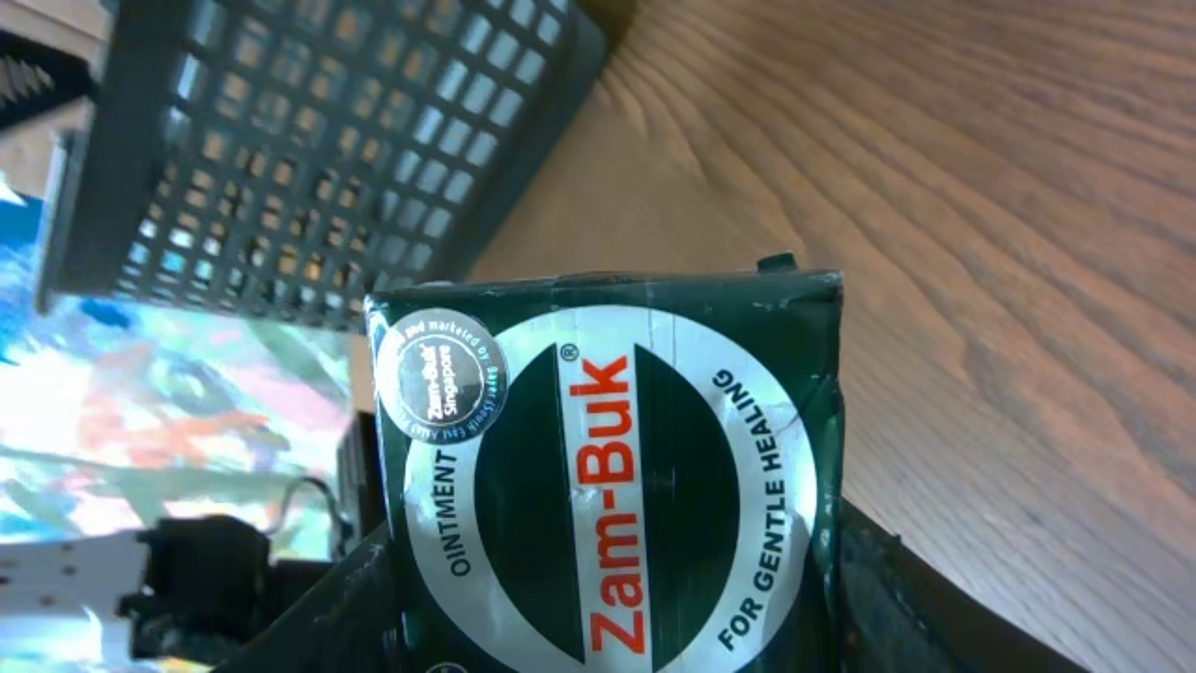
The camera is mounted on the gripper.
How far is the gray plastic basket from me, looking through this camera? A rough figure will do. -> 42cm
